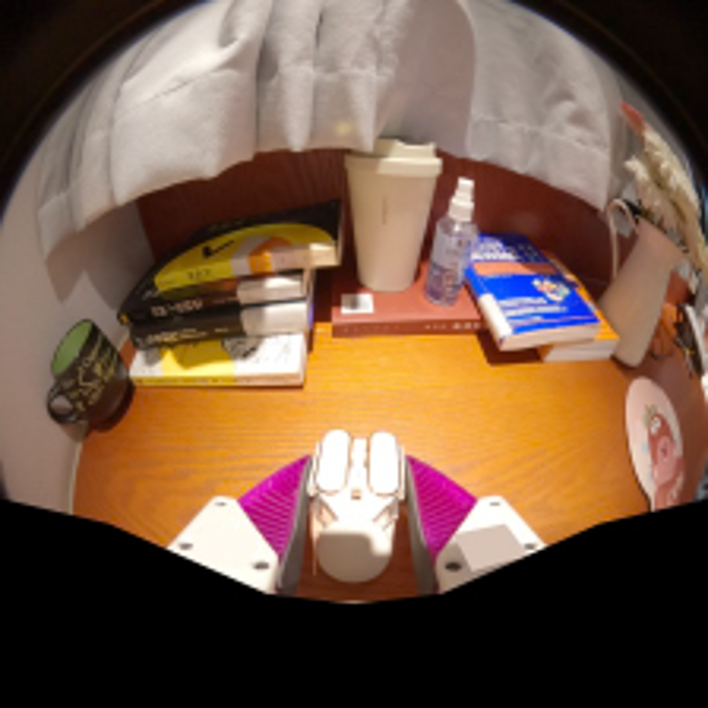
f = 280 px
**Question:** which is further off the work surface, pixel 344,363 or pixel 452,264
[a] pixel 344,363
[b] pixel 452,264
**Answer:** [b] pixel 452,264

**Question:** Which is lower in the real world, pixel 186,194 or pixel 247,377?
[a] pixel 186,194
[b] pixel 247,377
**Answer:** [b] pixel 247,377

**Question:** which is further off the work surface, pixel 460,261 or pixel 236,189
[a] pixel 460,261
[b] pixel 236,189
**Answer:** [b] pixel 236,189

